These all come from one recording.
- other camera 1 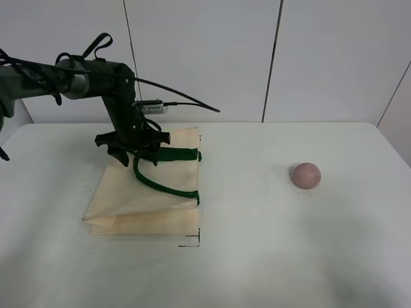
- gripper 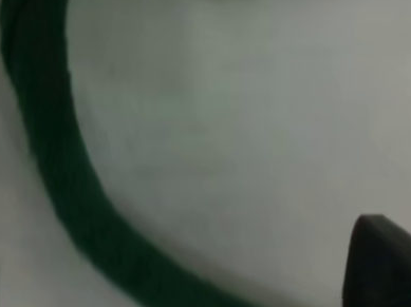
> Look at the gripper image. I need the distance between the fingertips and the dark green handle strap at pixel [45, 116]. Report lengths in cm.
10.3
